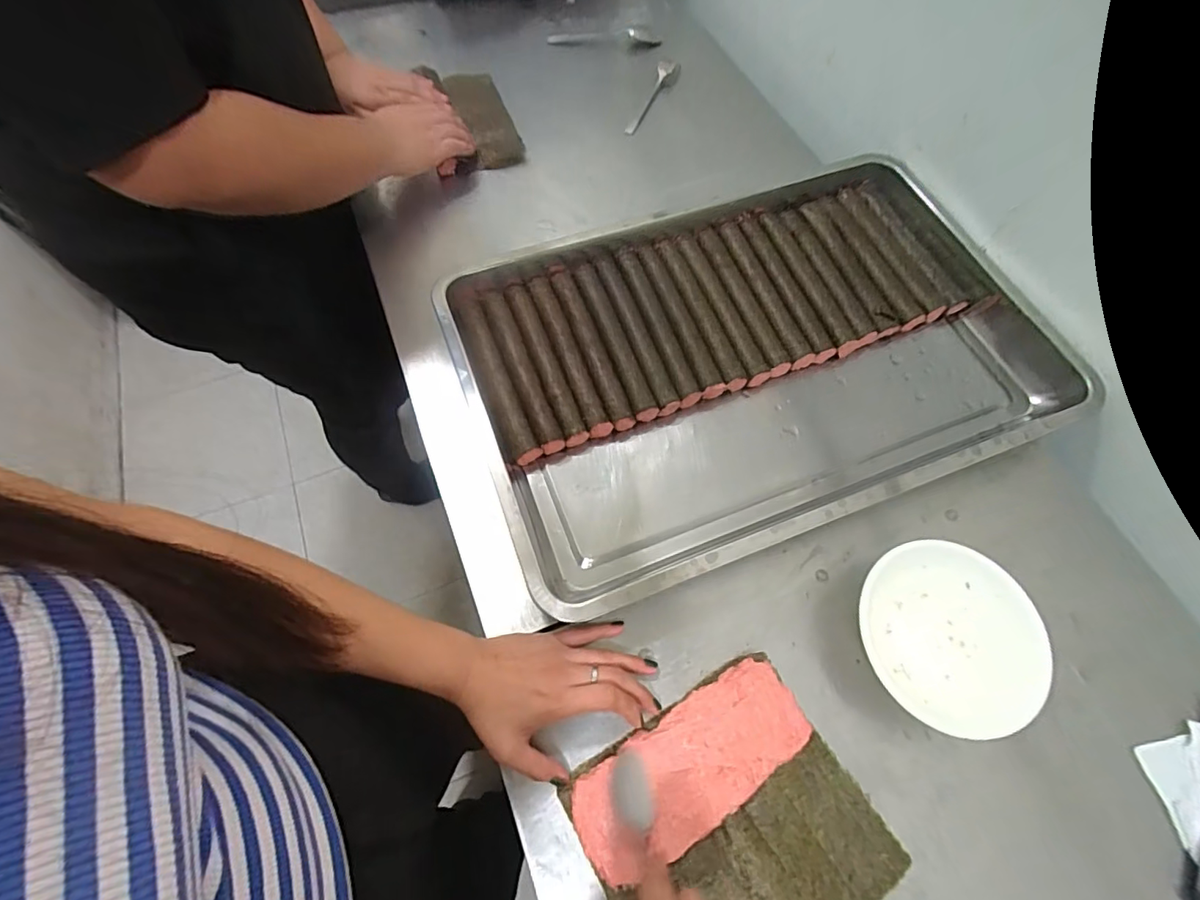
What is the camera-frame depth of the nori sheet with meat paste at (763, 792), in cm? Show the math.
Edges: (721, 667), (882, 899)
Real size across the line of sight ≈ 21.1 cm
Size in the image = √((882 − 721)² + (899 − 667)²) = 282 px
Focal length ≈ 520 px
Depth = focal length × real size / size in the image = 520 × 21.1 / 282 = 38.9 cm
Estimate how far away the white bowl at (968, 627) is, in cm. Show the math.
Edges: (955, 543), (955, 738)
Real size across the line of sight ≈ 16.2 cm
Size in the image = 738 − 543 = 195 px
Depth = focal length × real size / size in the image = 520 × 16.2 / 195 = 43.2 cm
